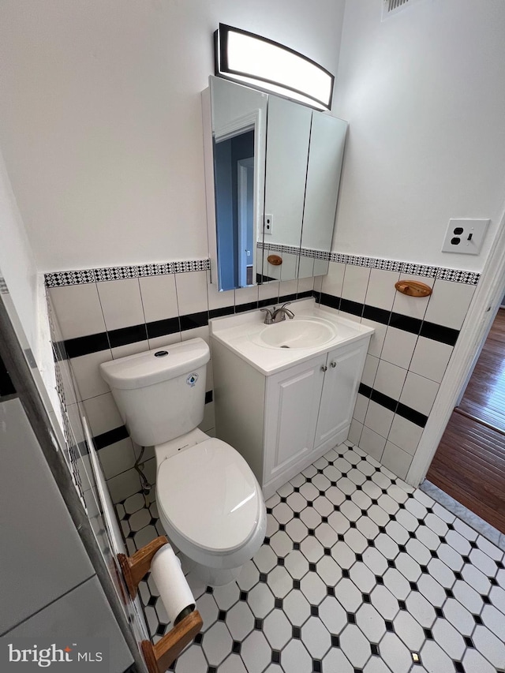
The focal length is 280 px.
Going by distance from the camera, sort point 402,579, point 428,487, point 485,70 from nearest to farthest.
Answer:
point 485,70
point 402,579
point 428,487

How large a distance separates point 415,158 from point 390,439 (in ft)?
4.72

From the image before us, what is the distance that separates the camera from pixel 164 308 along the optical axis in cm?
126

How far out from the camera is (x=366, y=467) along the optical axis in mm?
1699

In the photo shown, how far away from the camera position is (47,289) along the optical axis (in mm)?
978

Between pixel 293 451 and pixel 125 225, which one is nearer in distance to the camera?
pixel 125 225

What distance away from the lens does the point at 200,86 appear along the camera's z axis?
3.52ft

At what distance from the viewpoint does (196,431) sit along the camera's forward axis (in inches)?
53.6

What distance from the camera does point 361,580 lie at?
46.6 inches

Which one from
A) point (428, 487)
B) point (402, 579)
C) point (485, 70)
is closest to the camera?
point (485, 70)

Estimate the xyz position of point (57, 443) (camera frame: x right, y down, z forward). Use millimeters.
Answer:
(-155, 85, 223)

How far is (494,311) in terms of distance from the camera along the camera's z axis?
1.46 meters

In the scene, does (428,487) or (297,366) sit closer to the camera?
(297,366)

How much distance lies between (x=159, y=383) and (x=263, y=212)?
931mm

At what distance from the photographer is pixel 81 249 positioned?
1.02 meters

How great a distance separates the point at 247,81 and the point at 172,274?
845 millimetres

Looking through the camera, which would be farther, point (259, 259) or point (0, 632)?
point (259, 259)

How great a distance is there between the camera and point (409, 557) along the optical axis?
4.15 ft

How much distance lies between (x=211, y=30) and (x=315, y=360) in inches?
53.4

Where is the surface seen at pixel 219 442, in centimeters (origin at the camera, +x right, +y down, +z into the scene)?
(-15, 49, 128)

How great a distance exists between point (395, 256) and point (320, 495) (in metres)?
1.32

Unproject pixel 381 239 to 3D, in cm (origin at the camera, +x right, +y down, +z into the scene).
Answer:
(65, -49, 141)

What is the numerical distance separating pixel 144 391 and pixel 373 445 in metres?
1.41
